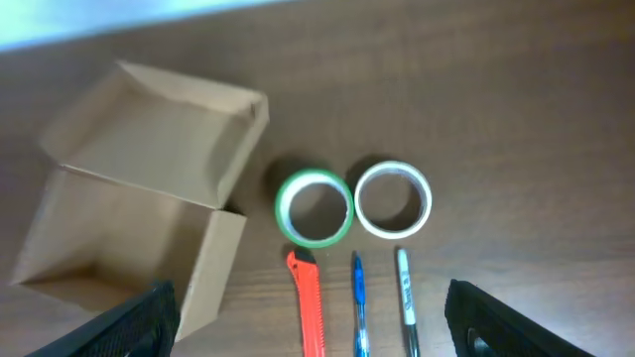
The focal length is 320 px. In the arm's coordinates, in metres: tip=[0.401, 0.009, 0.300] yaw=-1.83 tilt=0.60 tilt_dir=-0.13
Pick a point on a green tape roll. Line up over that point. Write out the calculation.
Green tape roll: at (308, 178)
Where the gripper would land: (337, 247)
Error right in the image ≈ -0.034 m
Error up in the image ≈ 0.081 m
Image right, in the arm's axes = (cos(yaw), sin(yaw)) = (cos(-1.83), sin(-1.83)) = (-0.256, -0.967)
Image up, in the arm's axes = (-sin(yaw), cos(yaw)) = (0.967, -0.256)
Move = error right · image right + error up · image up = -0.034 · (-0.256, -0.967) + 0.081 · (0.967, -0.256) = (0.087, 0.012) m
New position = tip + move = (0.401, 0.009) + (0.087, 0.012) = (0.488, 0.021) m
Length of the move = √(0.087² + 0.012²) = 0.088 m
Lined up before the move (within 0.02 m)? 0.088 ≥ 0.02, so no
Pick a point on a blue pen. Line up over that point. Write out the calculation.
Blue pen: at (358, 274)
Where the gripper would land: (337, 247)
Error right in the image ≈ 0.025 m
Error up in the image ≈ -0.031 m
Image right, in the arm's axes = (cos(yaw), sin(yaw)) = (cos(-1.83), sin(-1.83)) = (-0.256, -0.967)
Image up, in the arm's axes = (-sin(yaw), cos(yaw)) = (0.967, -0.256)
Move = error right · image right + error up · image up = 0.025 · (-0.256, -0.967) + (-0.031) · (0.967, -0.256) = (-0.036, -0.016) m
New position = tip + move = (0.401, 0.009) + (-0.036, -0.016) = (0.365, -0.007) m
Length of the move = √((-0.036)² + (-0.016)²) = 0.039 m
Lined up before the move (within 0.02 m)? 0.039 ≥ 0.02, so no
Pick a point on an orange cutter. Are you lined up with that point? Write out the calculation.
Orange cutter: at (301, 261)
Where the gripper would land: (337, 247)
Error right in the image ≈ -0.044 m
Error up in the image ≈ -0.016 m
Image right, in the arm's axes = (cos(yaw), sin(yaw)) = (cos(-1.83), sin(-1.83)) = (-0.256, -0.967)
Image up, in the arm's axes = (-sin(yaw), cos(yaw)) = (0.967, -0.256)
Move = error right · image right + error up · image up = -0.044 · (-0.256, -0.967) + (-0.016) · (0.967, -0.256) = (-0.004, 0.047) m
New position = tip + move = (0.401, 0.009) + (-0.004, 0.047) = (0.397, 0.056) m
Length of the move = √((-0.004)² + 0.047²) = 0.047 m
Lined up (within 0.02 m)? 0.047 ≥ 0.02, so no
